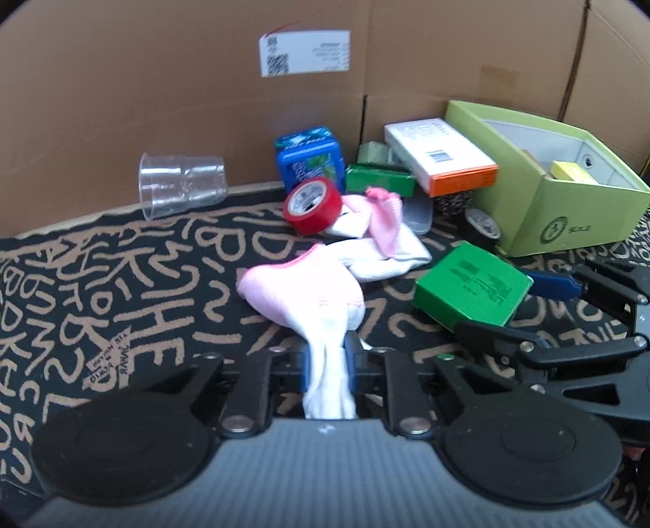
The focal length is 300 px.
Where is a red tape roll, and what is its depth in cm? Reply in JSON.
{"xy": [312, 206], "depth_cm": 22.9}
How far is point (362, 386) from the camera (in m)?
0.095
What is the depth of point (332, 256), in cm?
18.1
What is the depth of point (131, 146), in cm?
22.3
